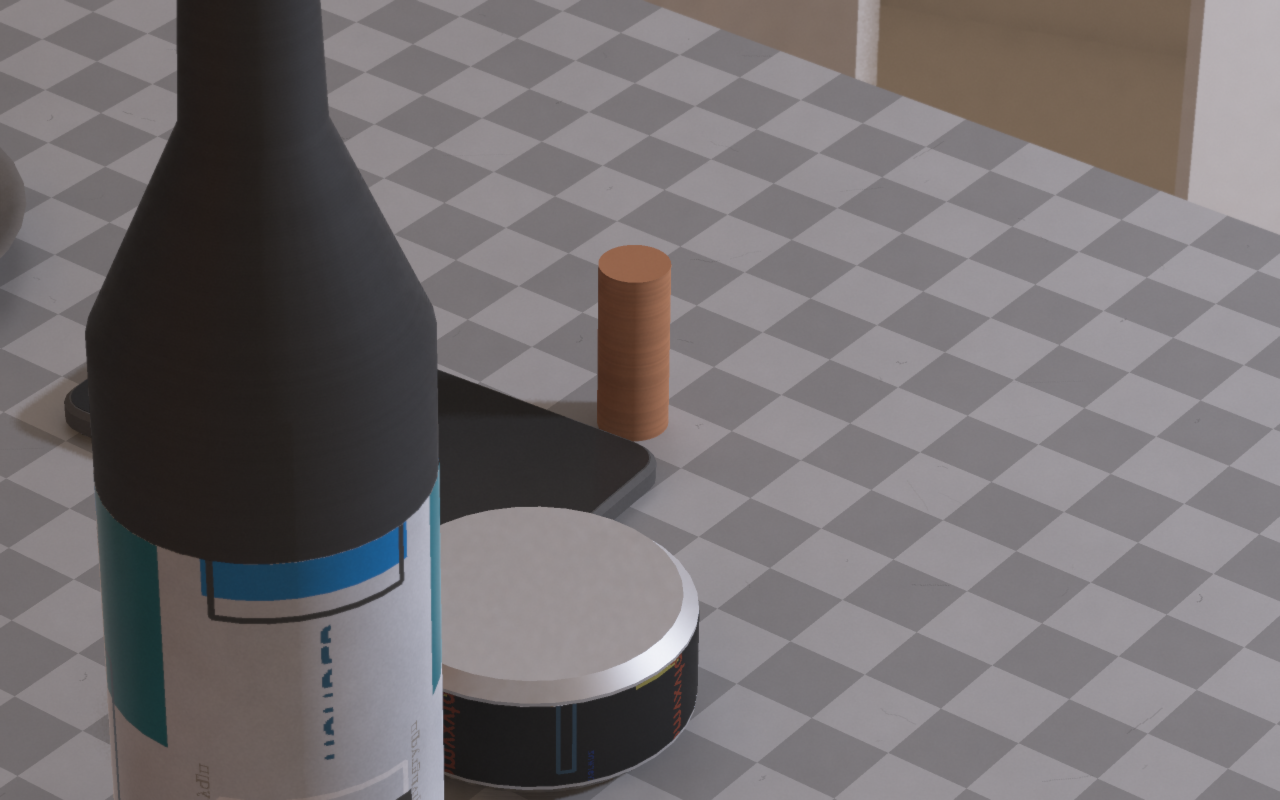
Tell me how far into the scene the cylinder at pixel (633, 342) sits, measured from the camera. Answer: Approx. 1.282 metres.
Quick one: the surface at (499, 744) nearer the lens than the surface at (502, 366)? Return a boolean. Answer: True
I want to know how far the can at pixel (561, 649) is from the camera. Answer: Approx. 1.156 metres.
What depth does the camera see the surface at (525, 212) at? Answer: Approx. 1.405 metres.
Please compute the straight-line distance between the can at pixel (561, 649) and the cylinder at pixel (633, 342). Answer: Approx. 0.149 metres.
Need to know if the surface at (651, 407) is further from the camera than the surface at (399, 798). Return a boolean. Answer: True
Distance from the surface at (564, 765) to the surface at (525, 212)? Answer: Approx. 0.291 metres.
